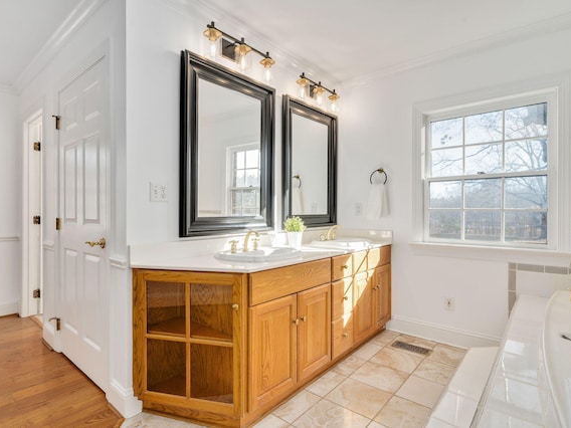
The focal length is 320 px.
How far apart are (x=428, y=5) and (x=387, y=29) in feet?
1.10

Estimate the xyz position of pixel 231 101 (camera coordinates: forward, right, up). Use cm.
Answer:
(230, -38, 80)

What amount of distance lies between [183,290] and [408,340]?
6.89 ft

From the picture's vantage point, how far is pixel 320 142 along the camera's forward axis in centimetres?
318

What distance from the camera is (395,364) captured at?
2.43 meters

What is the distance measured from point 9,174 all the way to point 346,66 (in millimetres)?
3662

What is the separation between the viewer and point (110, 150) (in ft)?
6.13

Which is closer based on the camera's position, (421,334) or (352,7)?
(352,7)

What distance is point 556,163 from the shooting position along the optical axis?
93.9 inches

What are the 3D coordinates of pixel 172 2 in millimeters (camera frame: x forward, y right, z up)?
(1964, -689, 1289)

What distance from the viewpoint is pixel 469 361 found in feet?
6.14

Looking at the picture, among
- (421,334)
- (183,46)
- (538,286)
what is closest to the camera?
(183,46)

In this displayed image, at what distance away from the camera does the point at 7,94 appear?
3.38 metres

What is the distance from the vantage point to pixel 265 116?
2.55m

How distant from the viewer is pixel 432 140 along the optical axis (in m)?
2.98

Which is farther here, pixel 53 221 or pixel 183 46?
pixel 53 221

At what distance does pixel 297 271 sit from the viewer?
6.53 feet

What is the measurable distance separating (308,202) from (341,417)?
1.75 metres

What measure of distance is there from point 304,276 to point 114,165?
51.4 inches

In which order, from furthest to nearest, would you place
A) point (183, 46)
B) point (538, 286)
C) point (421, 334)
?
point (421, 334) > point (538, 286) > point (183, 46)

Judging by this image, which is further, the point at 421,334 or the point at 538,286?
the point at 421,334

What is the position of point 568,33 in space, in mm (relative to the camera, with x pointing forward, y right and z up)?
(2315, 1986, 1267)

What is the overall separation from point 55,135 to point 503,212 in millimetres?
3596
